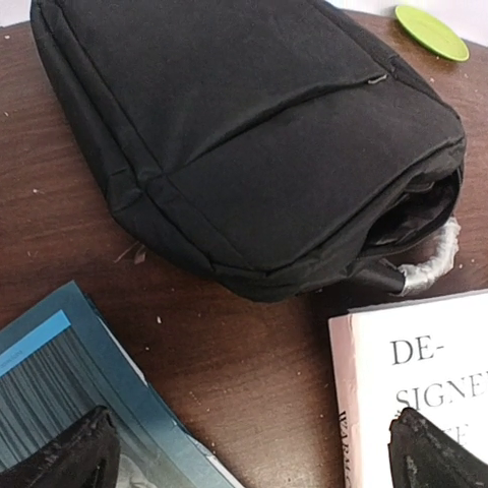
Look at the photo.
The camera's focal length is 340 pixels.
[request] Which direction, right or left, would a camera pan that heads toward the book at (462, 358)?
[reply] right
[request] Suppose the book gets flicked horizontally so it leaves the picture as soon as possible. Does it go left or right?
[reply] right
